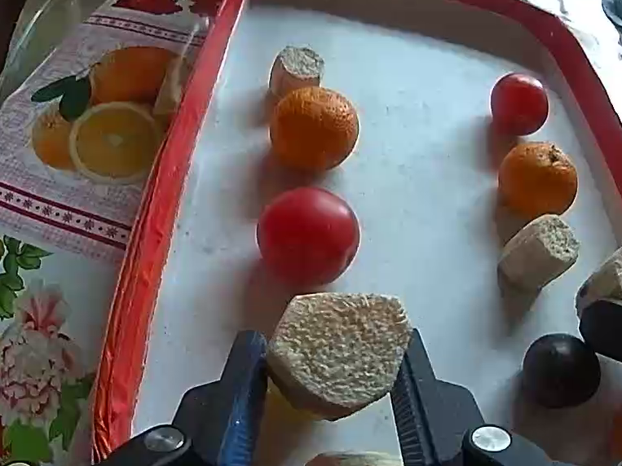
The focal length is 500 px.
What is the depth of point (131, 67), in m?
0.223
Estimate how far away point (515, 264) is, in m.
0.178
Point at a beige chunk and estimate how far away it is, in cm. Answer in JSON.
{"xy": [338, 361], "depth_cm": 10.1}
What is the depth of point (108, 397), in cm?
10.6
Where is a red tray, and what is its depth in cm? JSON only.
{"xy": [154, 200], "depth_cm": 14.3}
